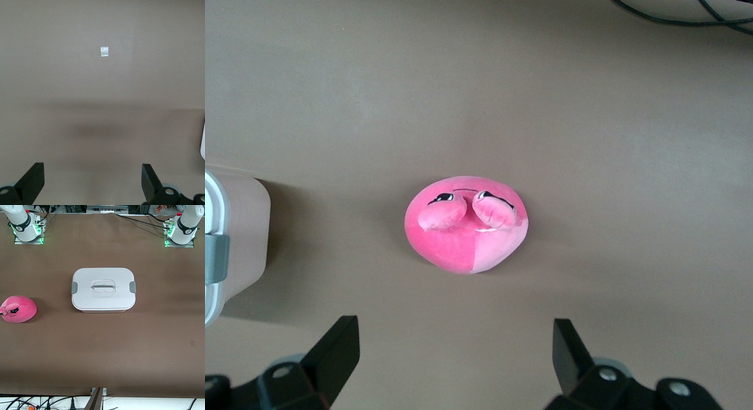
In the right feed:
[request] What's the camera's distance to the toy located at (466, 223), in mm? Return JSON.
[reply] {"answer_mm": 414}
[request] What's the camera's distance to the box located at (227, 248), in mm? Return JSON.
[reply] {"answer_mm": 436}
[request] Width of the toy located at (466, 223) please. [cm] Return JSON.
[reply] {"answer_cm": 18.3}
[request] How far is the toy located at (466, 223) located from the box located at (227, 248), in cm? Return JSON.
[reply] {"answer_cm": 32.2}
